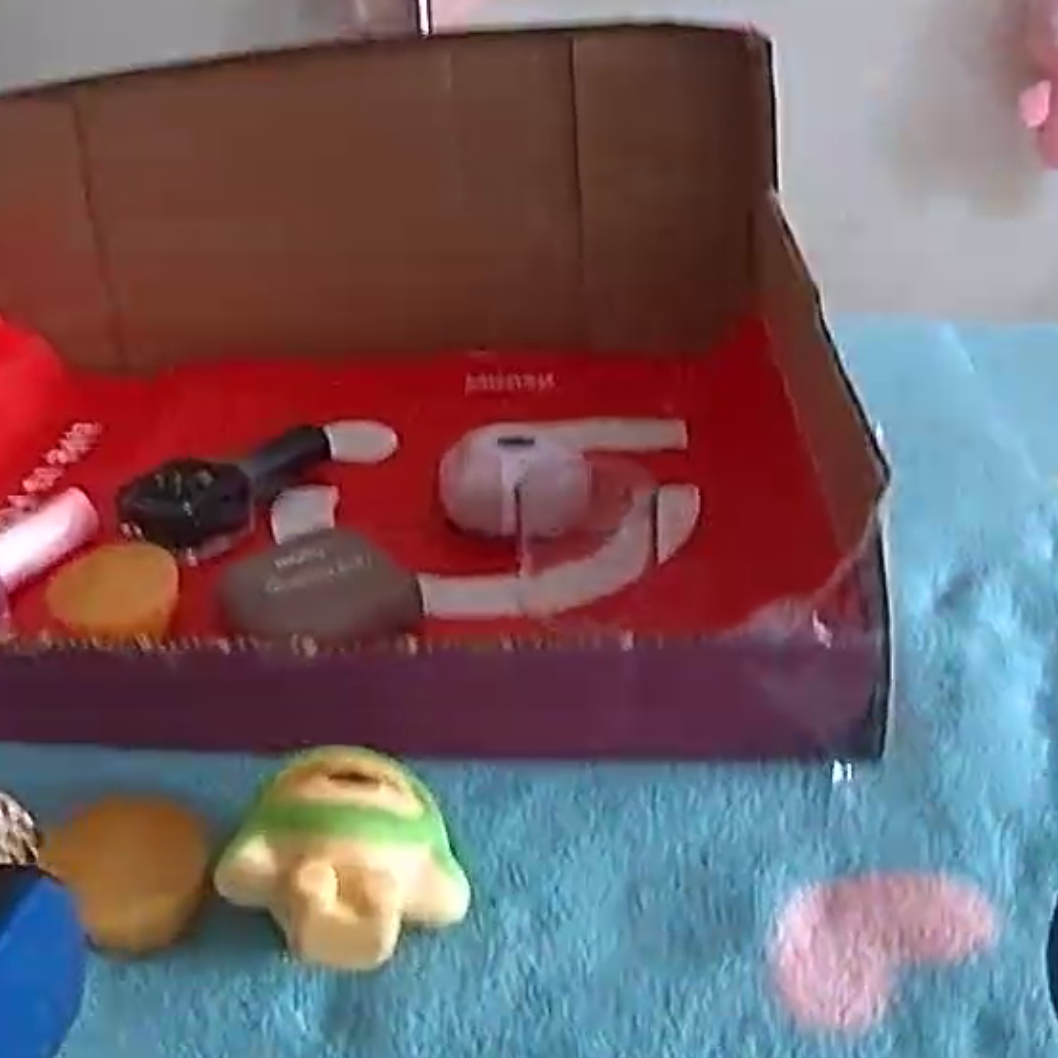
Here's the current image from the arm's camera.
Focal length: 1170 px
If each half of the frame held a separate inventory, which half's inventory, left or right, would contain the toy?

left

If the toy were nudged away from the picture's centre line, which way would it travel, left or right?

left

